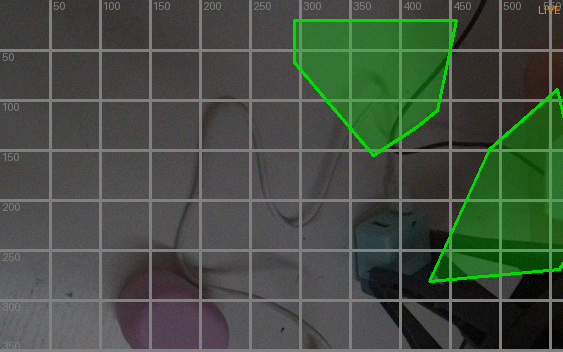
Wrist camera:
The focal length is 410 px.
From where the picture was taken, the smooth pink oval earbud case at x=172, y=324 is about 18 centimetres away.
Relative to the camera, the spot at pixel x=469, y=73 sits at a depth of 30 centimetres.
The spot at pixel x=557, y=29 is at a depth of 35 centimetres.
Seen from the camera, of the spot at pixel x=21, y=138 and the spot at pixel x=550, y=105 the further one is the spot at pixel x=550, y=105.
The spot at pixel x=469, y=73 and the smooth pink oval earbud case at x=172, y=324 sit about 24 centimetres from each other.
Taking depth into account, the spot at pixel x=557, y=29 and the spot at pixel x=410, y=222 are 18 centimetres apart.
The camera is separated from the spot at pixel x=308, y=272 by 26 centimetres.
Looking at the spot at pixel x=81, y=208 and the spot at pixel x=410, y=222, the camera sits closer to the spot at pixel x=81, y=208.
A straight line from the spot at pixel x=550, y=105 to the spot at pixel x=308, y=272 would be 20 centimetres long.
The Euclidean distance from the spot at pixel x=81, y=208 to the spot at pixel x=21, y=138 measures 4 centimetres.
